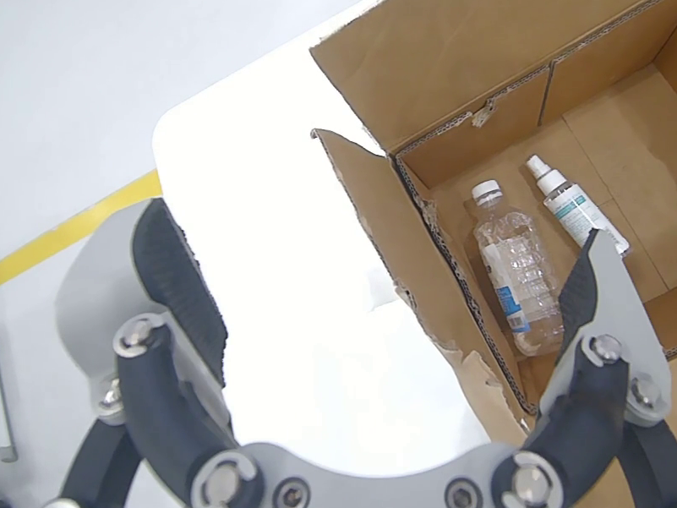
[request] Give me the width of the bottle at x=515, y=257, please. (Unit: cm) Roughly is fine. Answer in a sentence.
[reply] To fit around the bottle at x=515, y=257, the fingers should spread 6 cm.
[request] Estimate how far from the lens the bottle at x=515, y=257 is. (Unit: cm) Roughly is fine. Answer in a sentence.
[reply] Along the camera's viewing axis, the bottle at x=515, y=257 is 41 cm out.
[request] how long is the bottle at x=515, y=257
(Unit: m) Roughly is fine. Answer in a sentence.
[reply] In real life, the bottle at x=515, y=257 is about 0.18 m long.
